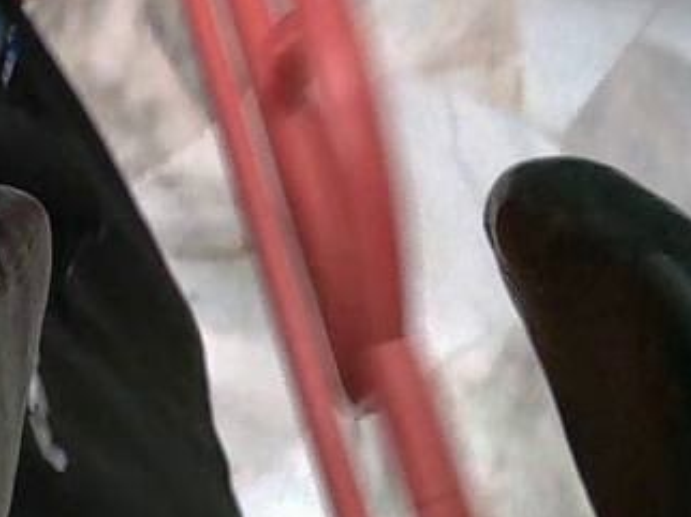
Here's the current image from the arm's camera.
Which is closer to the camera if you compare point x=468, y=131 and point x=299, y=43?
Closer: point x=299, y=43
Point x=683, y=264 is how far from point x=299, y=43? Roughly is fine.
Around 0.06 m, point to point.
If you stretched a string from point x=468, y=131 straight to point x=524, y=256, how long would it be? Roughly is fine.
It comes to 0.89 m.
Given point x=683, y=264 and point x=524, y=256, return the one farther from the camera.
Farther: point x=524, y=256
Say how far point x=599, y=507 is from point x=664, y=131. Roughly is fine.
Close to 0.97 m.
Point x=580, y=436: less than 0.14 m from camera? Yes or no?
yes
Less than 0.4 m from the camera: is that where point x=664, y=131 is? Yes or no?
no
